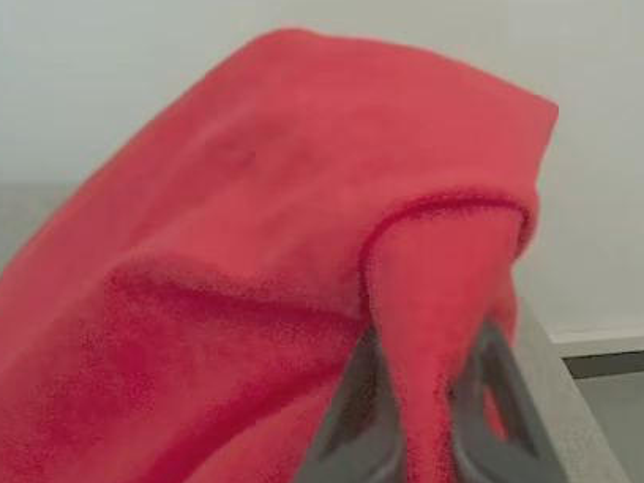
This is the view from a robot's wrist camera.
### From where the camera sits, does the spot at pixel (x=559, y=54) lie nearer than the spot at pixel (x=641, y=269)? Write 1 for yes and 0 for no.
1

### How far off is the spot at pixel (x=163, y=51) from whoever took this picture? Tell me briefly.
Looks like 52.7 cm.

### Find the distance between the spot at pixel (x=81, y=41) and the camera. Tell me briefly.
The depth is 51.9 cm.

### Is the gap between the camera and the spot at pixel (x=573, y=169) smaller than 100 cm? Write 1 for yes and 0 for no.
1

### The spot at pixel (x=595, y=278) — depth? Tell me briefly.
Maybe 68.0 cm.

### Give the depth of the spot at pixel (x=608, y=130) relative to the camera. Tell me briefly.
It's about 59.3 cm away.

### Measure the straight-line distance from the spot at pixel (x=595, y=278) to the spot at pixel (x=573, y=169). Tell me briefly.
It comes to 12.5 cm.

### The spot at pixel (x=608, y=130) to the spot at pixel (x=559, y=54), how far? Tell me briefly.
It's about 8.1 cm.

